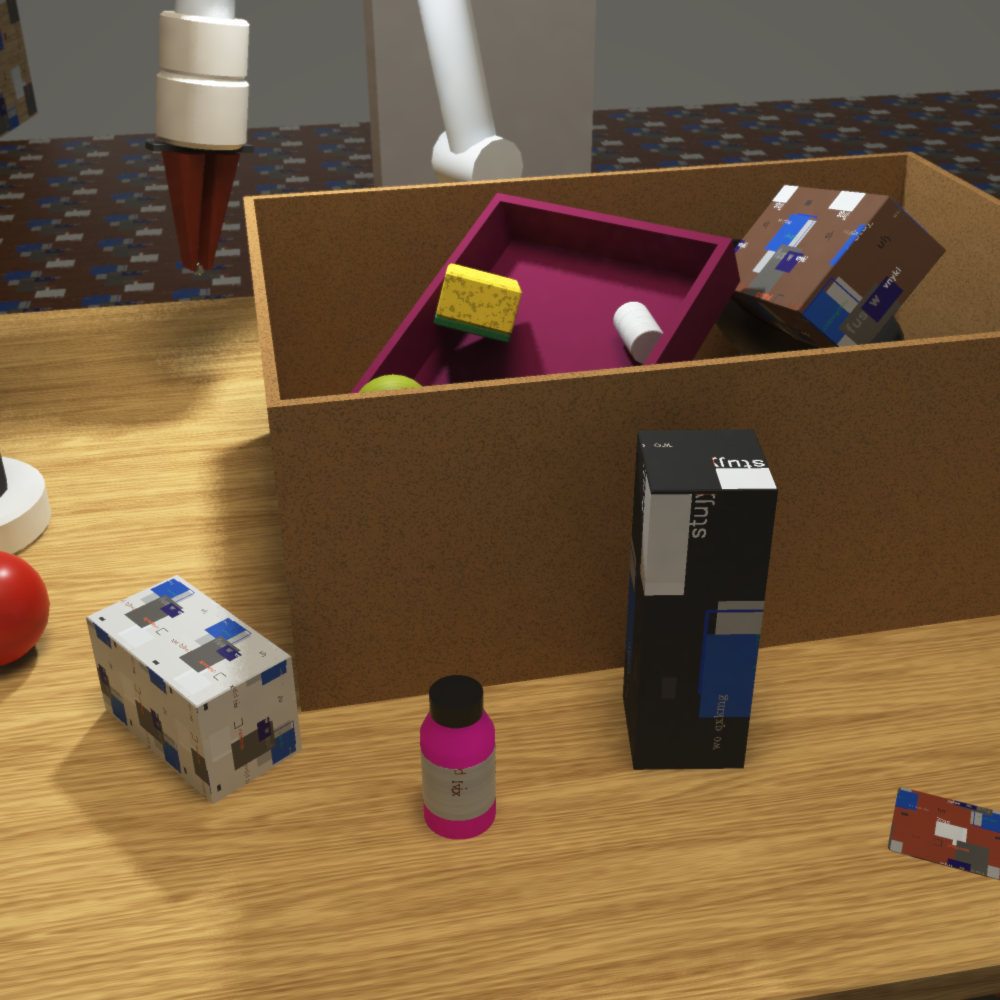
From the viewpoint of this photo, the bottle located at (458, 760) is 68.5 cm away.
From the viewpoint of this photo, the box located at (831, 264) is 85.1 cm away.
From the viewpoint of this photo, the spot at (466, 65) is 118.7 cm away.
